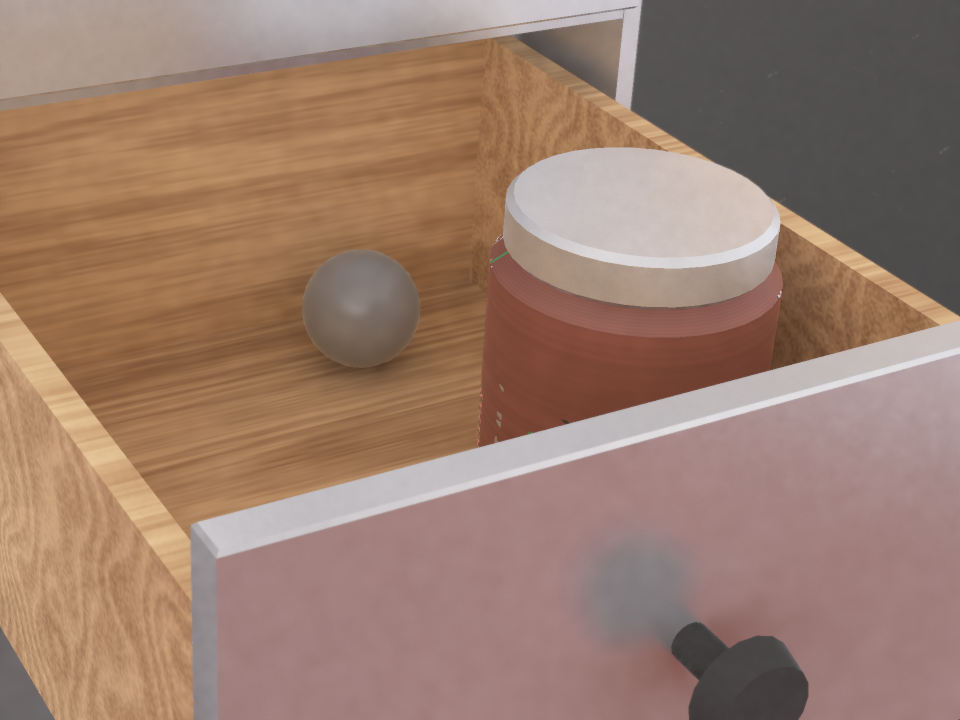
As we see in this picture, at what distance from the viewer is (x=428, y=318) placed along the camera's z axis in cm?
68.7

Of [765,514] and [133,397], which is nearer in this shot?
[765,514]

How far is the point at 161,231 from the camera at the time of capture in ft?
2.09

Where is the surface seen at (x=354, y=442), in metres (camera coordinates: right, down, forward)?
(-0.040, 0.026, 0.612)

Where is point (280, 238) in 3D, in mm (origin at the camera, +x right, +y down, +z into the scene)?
(-69, -42, 664)

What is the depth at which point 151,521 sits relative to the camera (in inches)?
15.77

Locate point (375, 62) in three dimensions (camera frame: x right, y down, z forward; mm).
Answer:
(-35, -101, 651)

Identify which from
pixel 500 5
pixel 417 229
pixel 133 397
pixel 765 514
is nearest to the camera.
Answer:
pixel 765 514

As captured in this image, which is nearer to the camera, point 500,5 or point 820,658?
point 820,658

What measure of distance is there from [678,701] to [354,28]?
22.1 centimetres

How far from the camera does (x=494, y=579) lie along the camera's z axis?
1.294 ft

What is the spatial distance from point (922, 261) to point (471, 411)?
512 mm

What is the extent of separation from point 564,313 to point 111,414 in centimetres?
19.1

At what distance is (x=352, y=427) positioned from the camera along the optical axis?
62.0 centimetres

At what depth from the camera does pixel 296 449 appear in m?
0.61

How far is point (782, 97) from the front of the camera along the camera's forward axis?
50.42 inches

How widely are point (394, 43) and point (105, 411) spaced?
15.2 cm

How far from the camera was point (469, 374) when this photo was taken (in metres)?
0.65

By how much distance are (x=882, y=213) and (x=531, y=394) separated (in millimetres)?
667

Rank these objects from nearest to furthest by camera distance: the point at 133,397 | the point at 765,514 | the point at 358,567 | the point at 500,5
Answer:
the point at 358,567 → the point at 765,514 → the point at 500,5 → the point at 133,397

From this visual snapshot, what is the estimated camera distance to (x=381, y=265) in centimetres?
63.6

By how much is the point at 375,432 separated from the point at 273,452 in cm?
3.5
